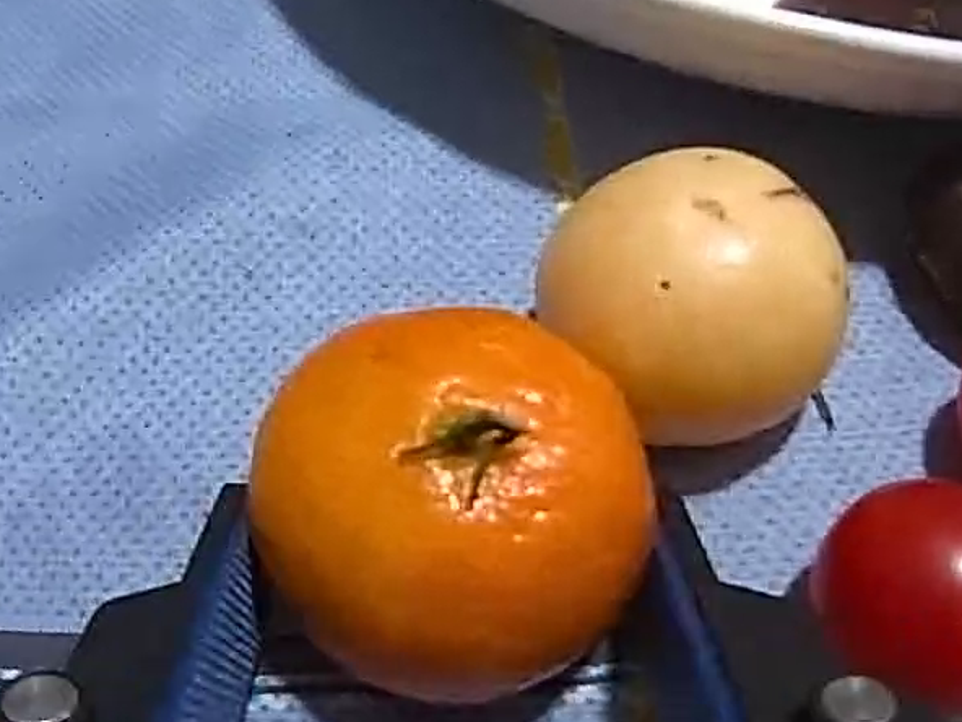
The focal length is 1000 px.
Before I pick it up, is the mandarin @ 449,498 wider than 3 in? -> nope
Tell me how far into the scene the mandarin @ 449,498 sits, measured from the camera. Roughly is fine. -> 9 cm
